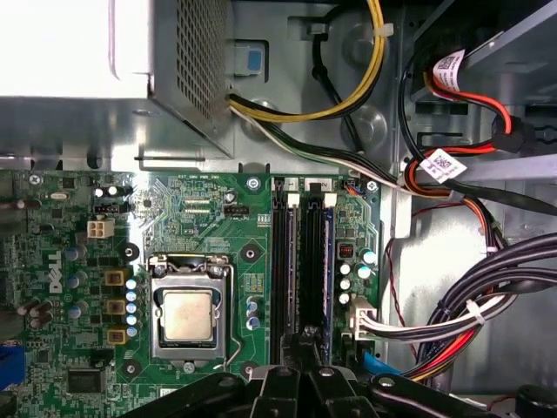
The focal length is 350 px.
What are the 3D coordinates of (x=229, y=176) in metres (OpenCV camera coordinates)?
(-0.029, -0.023, 0.212)

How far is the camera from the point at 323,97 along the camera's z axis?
22.0cm

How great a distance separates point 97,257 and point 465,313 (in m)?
0.210

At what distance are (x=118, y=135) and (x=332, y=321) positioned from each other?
0.533 ft

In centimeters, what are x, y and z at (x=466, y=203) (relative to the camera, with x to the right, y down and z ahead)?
(10.4, -0.6, 18.8)

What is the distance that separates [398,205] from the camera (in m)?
0.220

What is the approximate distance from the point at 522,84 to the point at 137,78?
0.189 meters

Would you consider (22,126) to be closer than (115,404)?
Yes

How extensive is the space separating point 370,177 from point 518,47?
9.2 centimetres

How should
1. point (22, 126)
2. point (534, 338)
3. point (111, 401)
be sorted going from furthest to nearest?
point (534, 338) > point (111, 401) > point (22, 126)

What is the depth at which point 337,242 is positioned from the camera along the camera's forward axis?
0.211 metres

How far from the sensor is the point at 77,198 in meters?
0.211

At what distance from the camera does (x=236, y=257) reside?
21.5 cm

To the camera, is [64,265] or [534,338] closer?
[64,265]

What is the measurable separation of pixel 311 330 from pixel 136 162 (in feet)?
0.493

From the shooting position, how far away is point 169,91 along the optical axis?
0.081m

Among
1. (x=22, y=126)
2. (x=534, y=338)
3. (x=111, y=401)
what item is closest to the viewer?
(x=22, y=126)

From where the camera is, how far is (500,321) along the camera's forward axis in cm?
24.0

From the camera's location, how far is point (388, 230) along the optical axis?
0.225 meters

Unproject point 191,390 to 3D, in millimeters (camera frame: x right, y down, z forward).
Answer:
(-23, 47, 92)

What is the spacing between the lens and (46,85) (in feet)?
0.225

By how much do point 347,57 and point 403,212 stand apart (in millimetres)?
106

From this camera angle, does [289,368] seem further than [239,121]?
No
